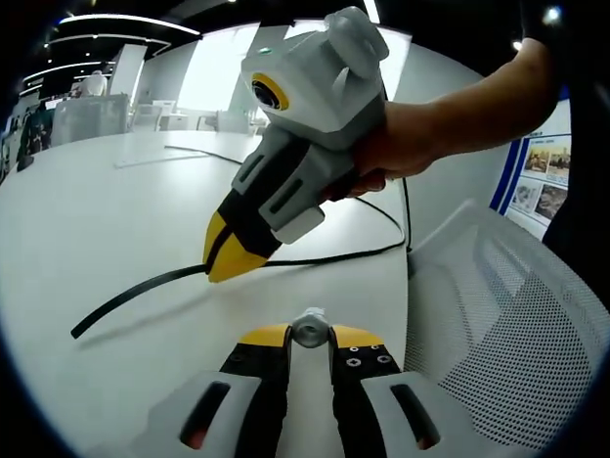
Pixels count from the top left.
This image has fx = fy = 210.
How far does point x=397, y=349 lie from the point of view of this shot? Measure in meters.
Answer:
About 0.156 m from the camera.
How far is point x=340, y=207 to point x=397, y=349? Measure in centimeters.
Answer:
Approximately 35.2 cm.
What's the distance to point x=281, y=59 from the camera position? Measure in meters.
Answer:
0.071 m, roughly.
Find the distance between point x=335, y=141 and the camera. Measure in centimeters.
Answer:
The depth is 11.0 cm.
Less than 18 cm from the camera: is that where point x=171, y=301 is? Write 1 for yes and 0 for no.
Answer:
1
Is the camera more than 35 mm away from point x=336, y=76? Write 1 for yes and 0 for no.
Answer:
1
